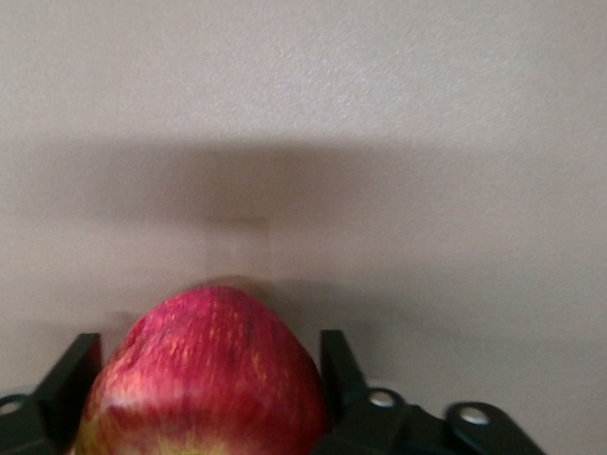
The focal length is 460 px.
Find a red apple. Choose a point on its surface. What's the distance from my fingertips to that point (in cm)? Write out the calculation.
Where the fingertips would meet: pixel (212, 349), depth ≈ 16.4 cm
Red apple: pixel (209, 377), depth ≈ 10.7 cm
Forward = object depth - fingertip depth = 10.7 - 16.4 = -5.7 cm
Right of the fingertips ≈ 0.3 cm
Down from the fingertips ≈ -1.5 cm
Total distance = √(forward² + right² + down²) = √((-5.7)² + 0.3² + (-1.5)²) = 5.9 cm
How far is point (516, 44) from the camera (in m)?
0.150
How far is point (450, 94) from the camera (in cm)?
15.3
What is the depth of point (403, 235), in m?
0.158
